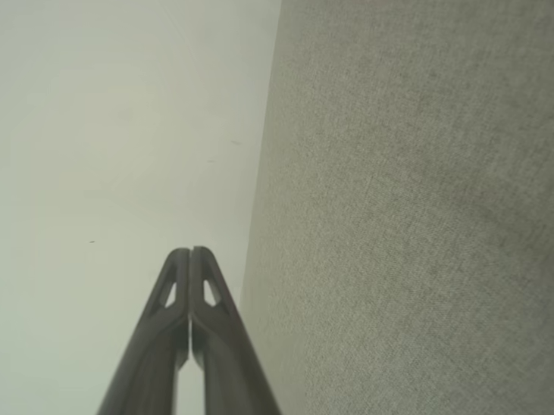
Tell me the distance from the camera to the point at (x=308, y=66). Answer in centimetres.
~33.9 cm.
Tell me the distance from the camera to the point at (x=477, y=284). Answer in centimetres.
~16.2 cm.
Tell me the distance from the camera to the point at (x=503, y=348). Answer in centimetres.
~14.9 cm.
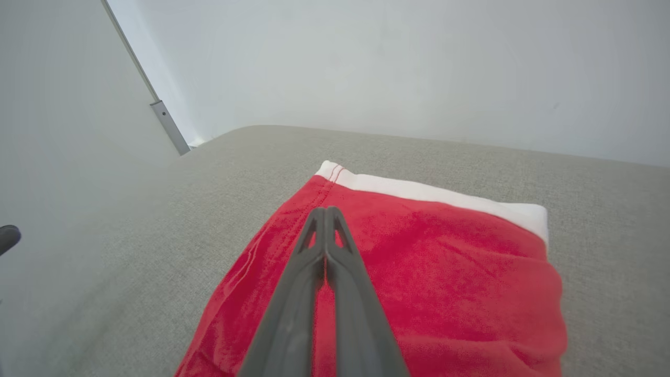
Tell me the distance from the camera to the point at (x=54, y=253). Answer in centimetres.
~34.8 cm.
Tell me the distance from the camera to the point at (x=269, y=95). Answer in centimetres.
~67.3 cm.
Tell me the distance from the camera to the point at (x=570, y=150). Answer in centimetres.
~38.8 cm.
